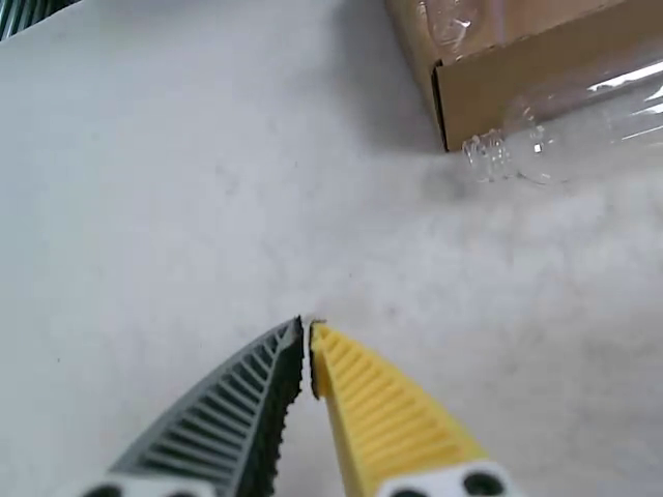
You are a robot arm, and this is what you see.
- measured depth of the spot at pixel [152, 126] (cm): 25
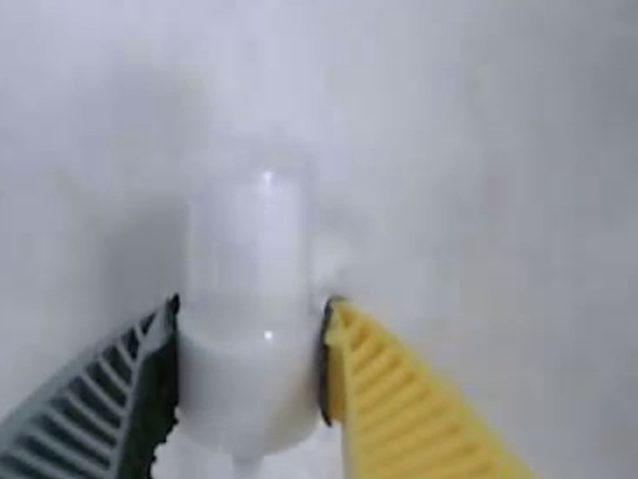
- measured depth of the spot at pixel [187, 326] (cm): 12
